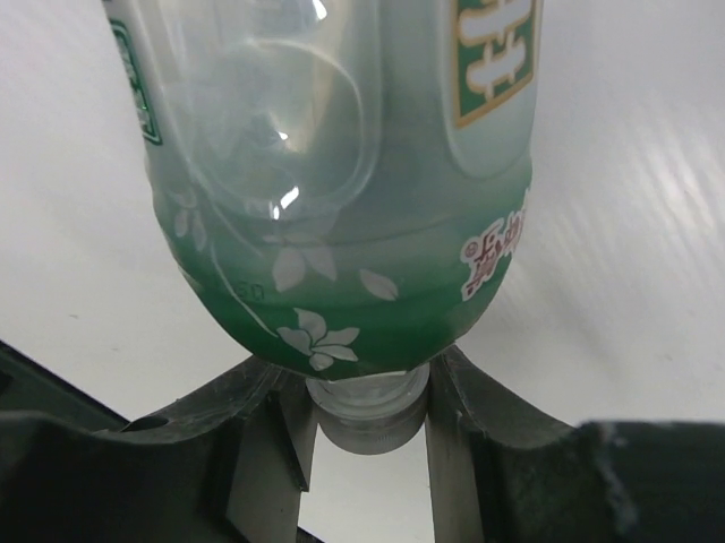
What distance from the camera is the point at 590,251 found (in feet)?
0.436

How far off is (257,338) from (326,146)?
3.6cm

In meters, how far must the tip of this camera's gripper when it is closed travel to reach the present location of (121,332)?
0.093

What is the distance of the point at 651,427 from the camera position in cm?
3.2

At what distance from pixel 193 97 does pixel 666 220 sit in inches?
4.61

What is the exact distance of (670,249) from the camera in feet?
0.424

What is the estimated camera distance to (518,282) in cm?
14.2

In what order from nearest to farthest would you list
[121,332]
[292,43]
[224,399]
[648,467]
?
[648,467]
[292,43]
[224,399]
[121,332]

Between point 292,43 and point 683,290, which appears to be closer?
point 292,43

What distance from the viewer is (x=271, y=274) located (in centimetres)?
7.5

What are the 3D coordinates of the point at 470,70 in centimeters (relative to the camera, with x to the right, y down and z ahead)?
(1.5, -2.8, 6.8)

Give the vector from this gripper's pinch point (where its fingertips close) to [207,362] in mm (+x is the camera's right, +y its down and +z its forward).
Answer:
(-59, 15, 33)

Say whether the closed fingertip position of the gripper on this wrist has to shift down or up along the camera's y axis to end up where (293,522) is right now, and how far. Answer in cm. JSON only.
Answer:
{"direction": "down", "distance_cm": 3.7}

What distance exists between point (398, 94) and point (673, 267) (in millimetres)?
108

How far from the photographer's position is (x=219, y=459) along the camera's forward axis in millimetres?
62

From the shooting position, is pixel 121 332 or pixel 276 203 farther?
pixel 121 332

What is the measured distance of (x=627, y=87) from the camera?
10.6cm

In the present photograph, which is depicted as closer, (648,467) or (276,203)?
(648,467)

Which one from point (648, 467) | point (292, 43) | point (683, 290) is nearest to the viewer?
point (648, 467)

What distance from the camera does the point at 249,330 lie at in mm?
84

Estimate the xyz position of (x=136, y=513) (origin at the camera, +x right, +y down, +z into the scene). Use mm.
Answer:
(-22, 24, 49)

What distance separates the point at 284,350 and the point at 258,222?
24mm

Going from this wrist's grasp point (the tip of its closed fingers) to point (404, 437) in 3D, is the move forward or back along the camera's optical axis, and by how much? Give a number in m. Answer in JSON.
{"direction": "back", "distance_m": 0.026}

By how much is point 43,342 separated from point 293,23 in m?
0.176

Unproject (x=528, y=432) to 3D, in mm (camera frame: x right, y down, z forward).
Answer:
(23, 22, 67)

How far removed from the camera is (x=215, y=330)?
171 millimetres

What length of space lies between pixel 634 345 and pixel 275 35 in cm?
14.2
